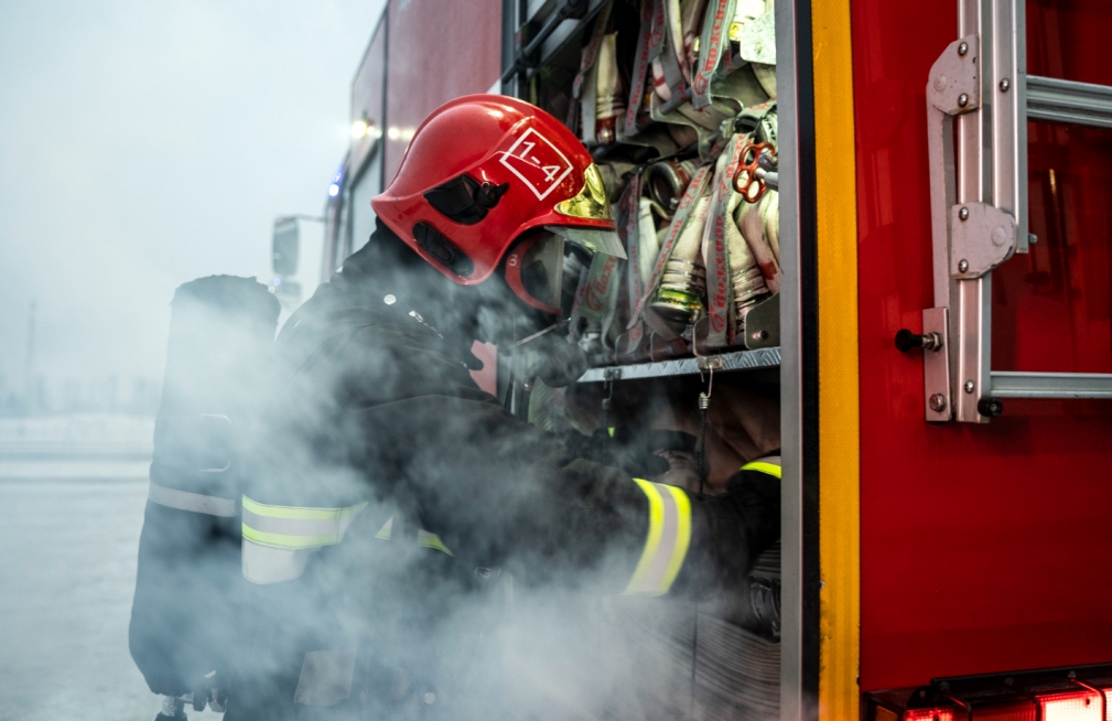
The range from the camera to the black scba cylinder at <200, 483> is 4 ft.
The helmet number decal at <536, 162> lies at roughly 4 ft from the camera.
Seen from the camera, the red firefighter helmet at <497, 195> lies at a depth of 4 ft.
